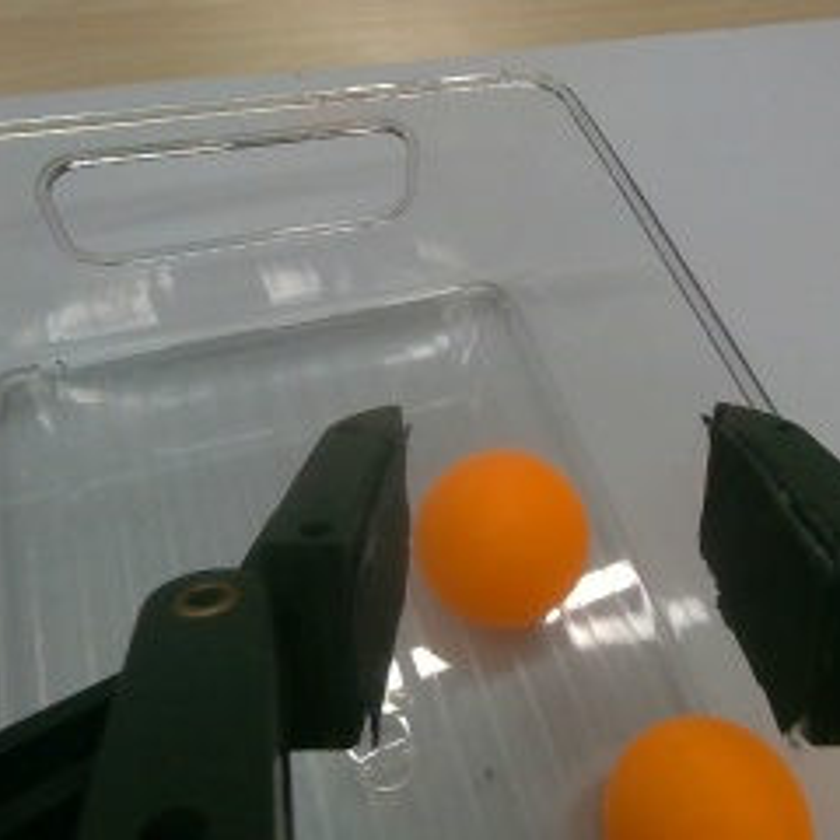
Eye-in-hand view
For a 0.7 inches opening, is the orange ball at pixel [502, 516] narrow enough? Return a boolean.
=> false
